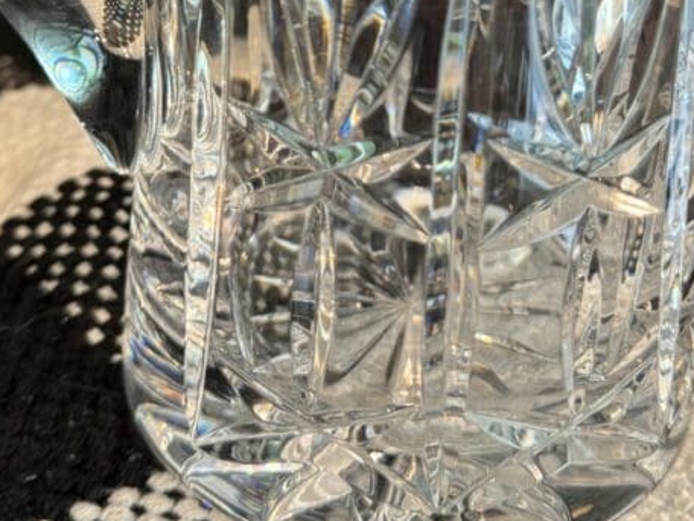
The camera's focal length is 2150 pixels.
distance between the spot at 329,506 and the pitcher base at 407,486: 1.7 cm
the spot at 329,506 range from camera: 42.2 cm
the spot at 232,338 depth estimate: 42.7 cm
